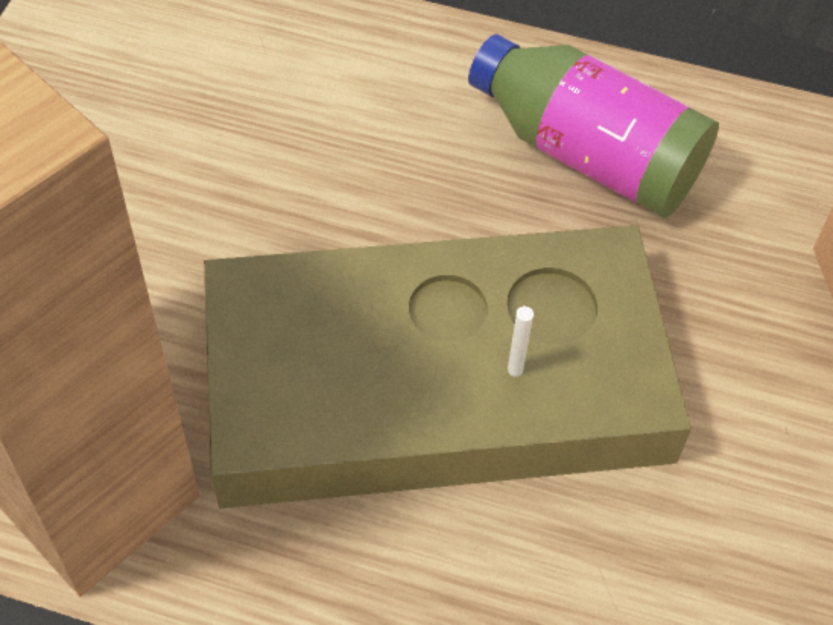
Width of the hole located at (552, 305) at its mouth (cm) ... 4.1
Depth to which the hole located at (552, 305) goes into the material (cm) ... 0.5
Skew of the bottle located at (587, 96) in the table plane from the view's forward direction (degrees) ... 57
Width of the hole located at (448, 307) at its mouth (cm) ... 3.5
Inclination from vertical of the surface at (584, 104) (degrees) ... 59
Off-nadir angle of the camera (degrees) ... 32
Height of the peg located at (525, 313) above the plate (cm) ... 4.5
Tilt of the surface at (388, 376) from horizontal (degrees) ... 0
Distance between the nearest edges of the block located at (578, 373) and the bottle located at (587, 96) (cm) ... 2.2
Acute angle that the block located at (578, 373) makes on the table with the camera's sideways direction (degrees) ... 7
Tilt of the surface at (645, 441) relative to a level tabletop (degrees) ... 90
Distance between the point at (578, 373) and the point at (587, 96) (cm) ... 14.6
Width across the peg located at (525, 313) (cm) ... 0.7
